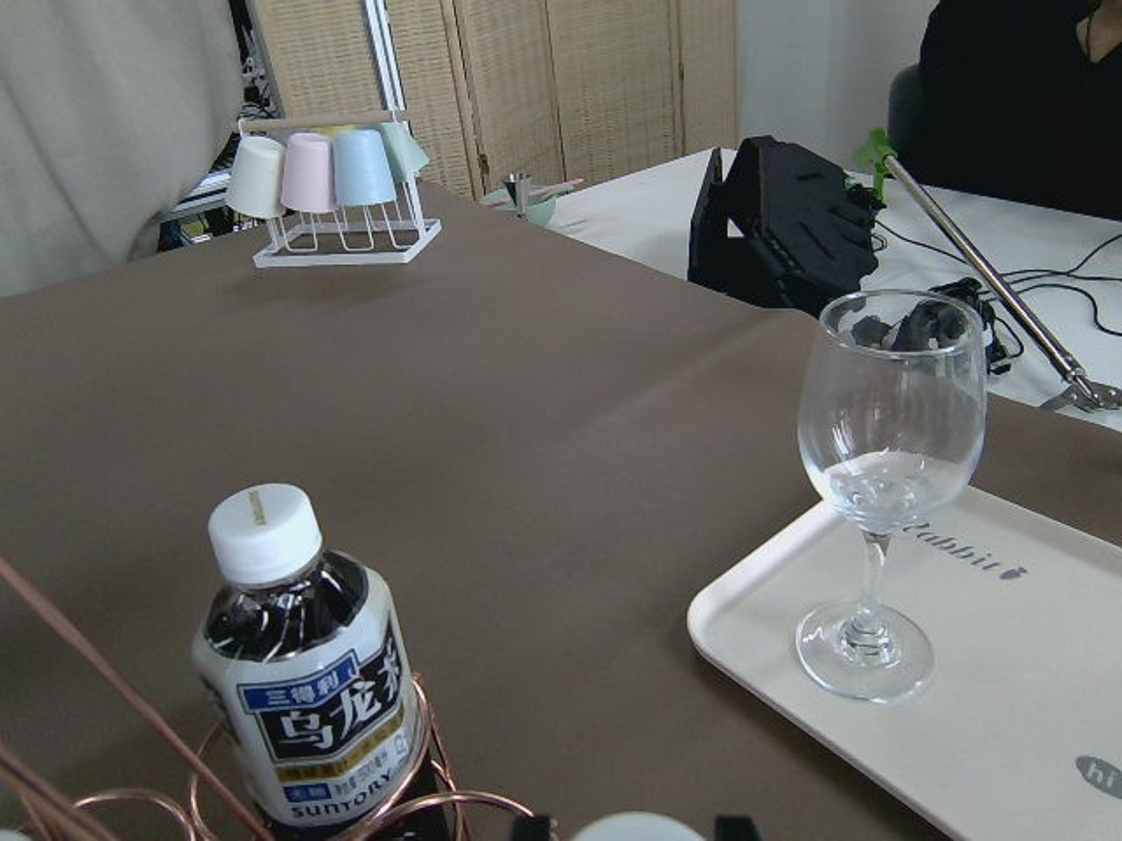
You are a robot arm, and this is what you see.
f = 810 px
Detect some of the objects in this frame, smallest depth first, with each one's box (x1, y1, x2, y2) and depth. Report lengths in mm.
1. white round object: [209, 484, 323, 587], 234 mm
2. oolong tea bottle: [191, 484, 421, 839], 242 mm
3. clear wine glass: [796, 291, 985, 703], 333 mm
4. white tray: [687, 489, 1122, 841], 389 mm
5. silver metal rod: [884, 156, 1099, 403], 802 mm
6. pastel plastic cup: [335, 130, 396, 207], 1000 mm
7. pastel plastic cup: [280, 131, 337, 214], 1002 mm
8. pastel plastic cup: [224, 137, 286, 219], 1011 mm
9. pastel plastic cup: [375, 121, 430, 184], 1054 mm
10. white cup rack: [238, 110, 442, 268], 1160 mm

